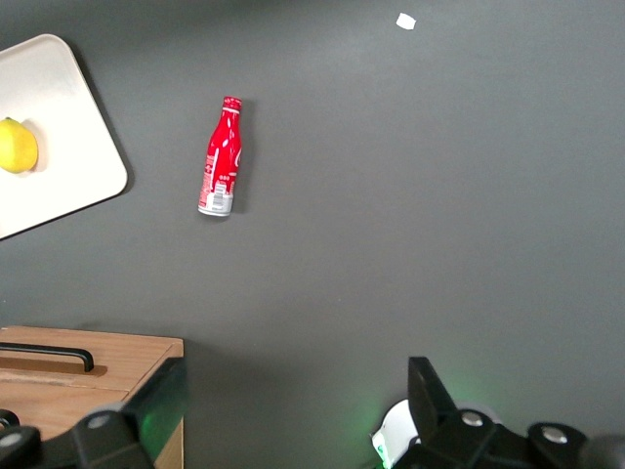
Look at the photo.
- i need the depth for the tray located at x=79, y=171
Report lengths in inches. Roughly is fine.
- 25 inches
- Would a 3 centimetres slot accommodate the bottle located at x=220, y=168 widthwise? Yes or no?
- no
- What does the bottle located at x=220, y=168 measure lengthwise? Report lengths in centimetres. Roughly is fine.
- 19 centimetres
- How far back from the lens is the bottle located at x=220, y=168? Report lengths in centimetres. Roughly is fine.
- 59 centimetres
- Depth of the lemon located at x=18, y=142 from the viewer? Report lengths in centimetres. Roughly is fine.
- 59 centimetres
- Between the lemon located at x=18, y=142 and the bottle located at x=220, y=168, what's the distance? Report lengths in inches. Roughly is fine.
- 13 inches
